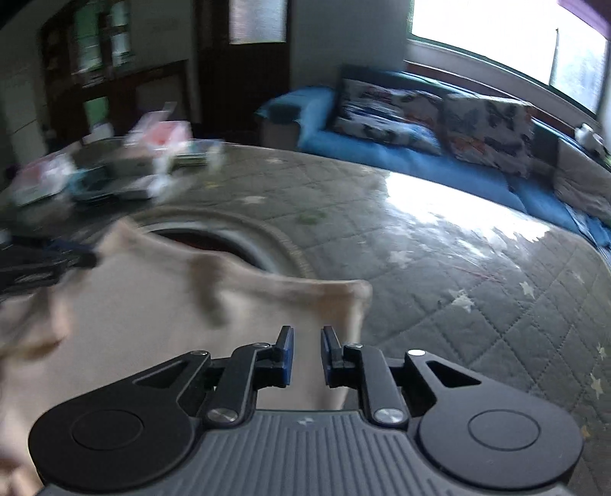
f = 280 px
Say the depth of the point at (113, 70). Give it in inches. About 65.5 in.
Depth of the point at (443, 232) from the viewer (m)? The point at (443, 232) sits about 0.296 m away.
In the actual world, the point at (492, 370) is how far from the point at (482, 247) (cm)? Somewhere around 15.9 cm.
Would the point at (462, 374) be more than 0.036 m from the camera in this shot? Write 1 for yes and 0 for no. 1
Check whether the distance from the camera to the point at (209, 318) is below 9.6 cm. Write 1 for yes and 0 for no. 0
